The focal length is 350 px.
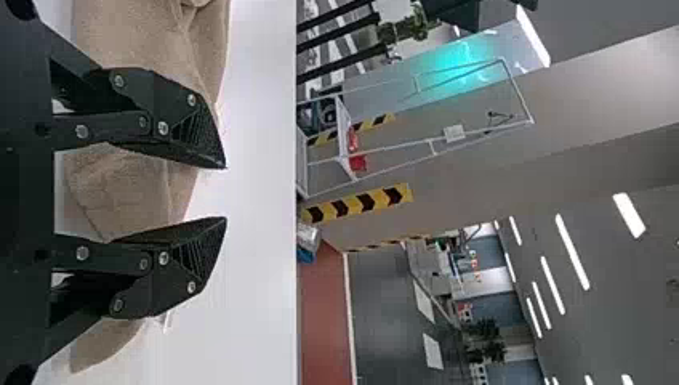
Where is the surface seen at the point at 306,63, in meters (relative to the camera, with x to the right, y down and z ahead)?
(-0.383, -1.281, 3.487)

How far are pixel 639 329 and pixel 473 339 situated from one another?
938.5 centimetres

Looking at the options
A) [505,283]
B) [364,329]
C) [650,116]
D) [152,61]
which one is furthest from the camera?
[505,283]

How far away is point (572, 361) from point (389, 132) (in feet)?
25.758

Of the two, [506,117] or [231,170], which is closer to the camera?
[231,170]

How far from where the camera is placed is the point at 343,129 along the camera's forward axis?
232.2 centimetres

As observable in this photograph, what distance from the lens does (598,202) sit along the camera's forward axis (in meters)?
4.228

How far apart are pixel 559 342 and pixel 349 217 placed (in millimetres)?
8453

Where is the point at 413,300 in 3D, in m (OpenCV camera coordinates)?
(1.229, 1.947, 6.167)

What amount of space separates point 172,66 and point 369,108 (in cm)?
237.8

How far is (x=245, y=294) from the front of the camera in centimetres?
38.7

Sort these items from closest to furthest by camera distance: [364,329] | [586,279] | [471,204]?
1. [471,204]
2. [364,329]
3. [586,279]

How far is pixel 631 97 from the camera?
197.1 cm

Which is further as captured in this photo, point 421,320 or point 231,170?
point 421,320

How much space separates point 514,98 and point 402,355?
346.7 cm

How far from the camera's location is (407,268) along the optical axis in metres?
6.312

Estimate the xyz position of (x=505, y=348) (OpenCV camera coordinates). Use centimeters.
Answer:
(560.4, 550.8, 1205.3)

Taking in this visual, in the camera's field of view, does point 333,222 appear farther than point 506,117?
Yes

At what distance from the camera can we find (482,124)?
2.270 m

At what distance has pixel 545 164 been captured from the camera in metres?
2.083

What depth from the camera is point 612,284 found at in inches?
174.36

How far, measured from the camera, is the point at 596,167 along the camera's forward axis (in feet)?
7.040

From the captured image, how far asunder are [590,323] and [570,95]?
523.6 cm
